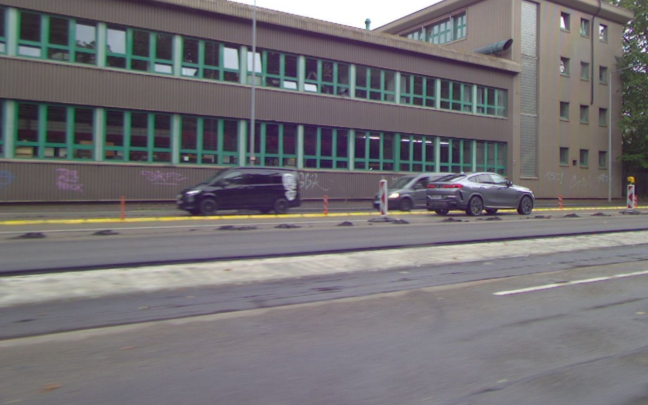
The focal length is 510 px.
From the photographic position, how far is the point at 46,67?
73.8ft

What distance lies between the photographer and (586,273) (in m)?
7.89

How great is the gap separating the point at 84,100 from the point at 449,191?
55.9ft

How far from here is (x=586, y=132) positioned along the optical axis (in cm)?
4405

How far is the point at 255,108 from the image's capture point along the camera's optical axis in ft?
91.2

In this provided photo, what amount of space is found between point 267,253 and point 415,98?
34.9 meters

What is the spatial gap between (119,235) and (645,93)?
1872 inches

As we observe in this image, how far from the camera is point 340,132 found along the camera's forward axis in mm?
35781

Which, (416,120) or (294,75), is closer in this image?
(294,75)

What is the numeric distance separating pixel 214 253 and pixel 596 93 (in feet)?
150

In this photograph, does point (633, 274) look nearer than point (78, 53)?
Yes

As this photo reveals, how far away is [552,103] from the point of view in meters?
41.5

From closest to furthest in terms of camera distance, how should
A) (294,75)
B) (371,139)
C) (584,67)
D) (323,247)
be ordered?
(323,247) → (294,75) → (371,139) → (584,67)

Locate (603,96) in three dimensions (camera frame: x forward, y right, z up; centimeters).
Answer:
(4529, 2533, 923)

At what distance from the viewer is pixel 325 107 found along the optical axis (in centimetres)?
3019

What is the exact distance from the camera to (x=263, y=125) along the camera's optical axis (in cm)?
2817

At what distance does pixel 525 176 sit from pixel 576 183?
23.0ft

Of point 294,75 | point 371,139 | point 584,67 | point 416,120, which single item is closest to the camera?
point 294,75

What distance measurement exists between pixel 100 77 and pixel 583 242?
21338 mm

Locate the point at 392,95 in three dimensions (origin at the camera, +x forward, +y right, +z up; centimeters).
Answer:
(3290, 451, 679)

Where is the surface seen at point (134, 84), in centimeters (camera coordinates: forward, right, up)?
(2447, -925, 552)

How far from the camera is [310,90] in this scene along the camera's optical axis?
97.0ft

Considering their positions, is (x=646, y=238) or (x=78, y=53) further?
(x=78, y=53)
